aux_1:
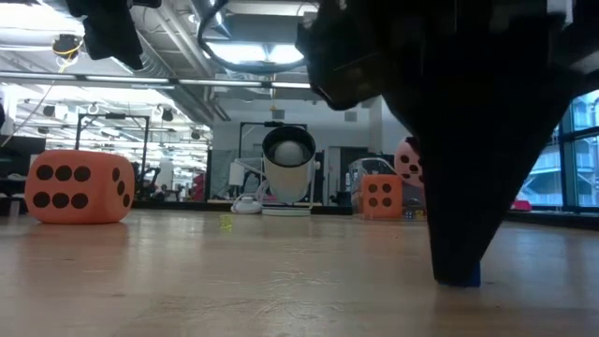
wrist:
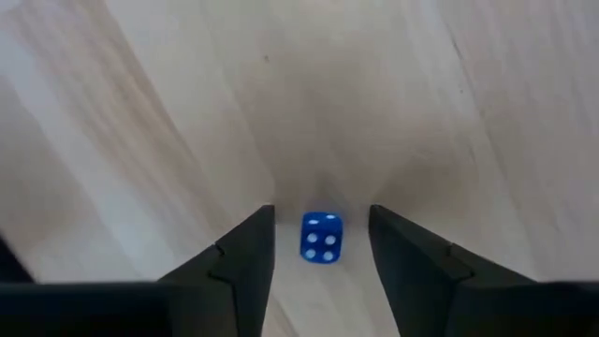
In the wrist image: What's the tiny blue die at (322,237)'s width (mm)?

14

